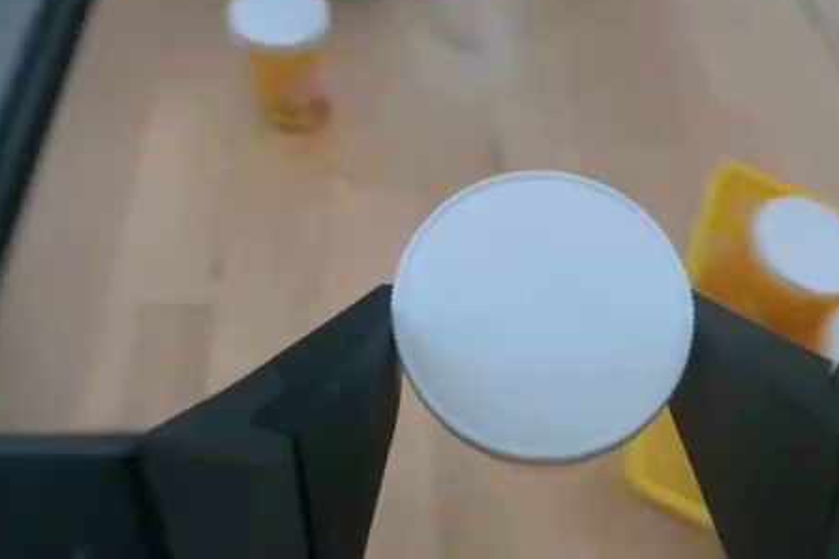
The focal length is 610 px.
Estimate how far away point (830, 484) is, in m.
0.059
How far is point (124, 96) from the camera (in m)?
0.324
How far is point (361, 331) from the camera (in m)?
0.085
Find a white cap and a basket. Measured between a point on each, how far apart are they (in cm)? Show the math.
White cap: at (545, 299), depth ≈ 11.0 cm
Basket: at (657, 468), depth ≈ 23.2 cm
Gap across the image ≈ 10.0 cm
Depth gap = 23.2 − 11.0 = 12.2 cm
Total distance = √(gap across the image² + depth gap²) = √(10.0² + 12.2²) = 15.8 cm
